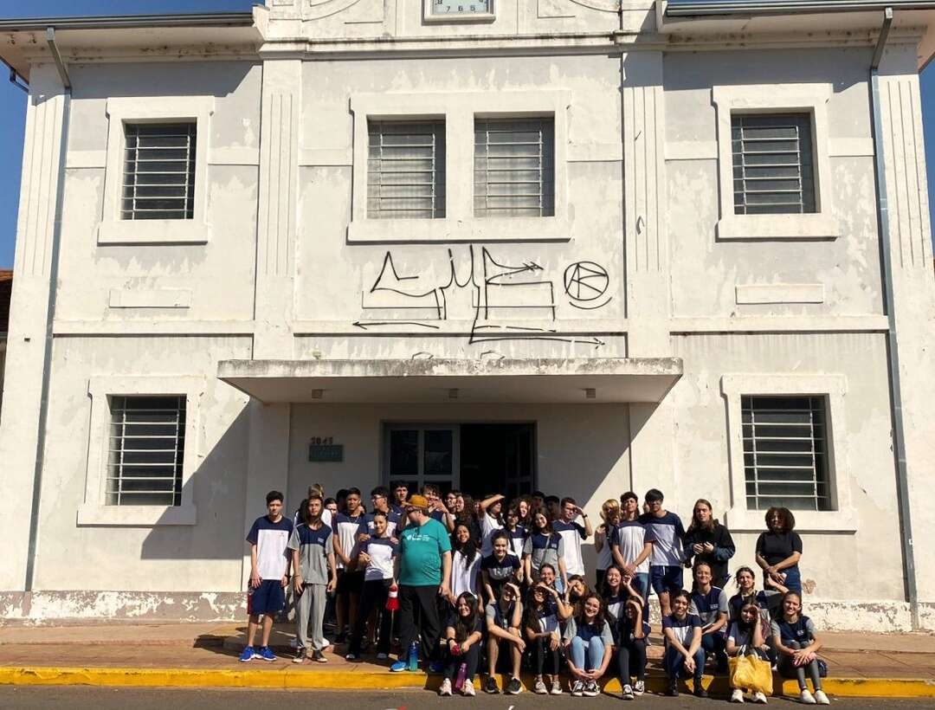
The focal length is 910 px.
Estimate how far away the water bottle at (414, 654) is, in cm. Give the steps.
Endpoints: (414, 641), (414, 671)
Actual size ≈ 28.0 cm
Size in pixels = 671 − 641 = 30 px
Depth = focal length × actual size / size in pixels = 910 × 28.0 / 30 = 849.3 cm
